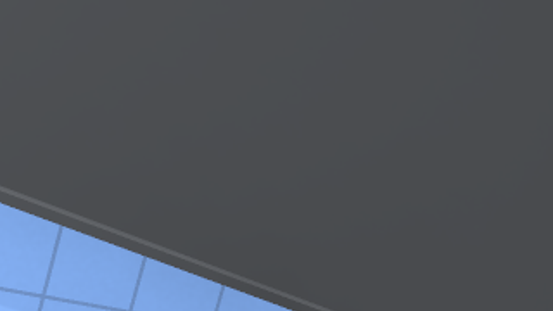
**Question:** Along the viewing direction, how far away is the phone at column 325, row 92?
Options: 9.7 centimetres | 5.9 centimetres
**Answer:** 9.7 centimetres

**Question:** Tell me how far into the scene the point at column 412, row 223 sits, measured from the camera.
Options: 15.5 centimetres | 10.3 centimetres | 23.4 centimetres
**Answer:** 10.3 centimetres

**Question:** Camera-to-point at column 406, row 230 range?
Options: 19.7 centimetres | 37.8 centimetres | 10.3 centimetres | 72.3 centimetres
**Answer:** 10.3 centimetres

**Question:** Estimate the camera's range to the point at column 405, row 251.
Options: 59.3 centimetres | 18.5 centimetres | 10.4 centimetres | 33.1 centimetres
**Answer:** 10.4 centimetres

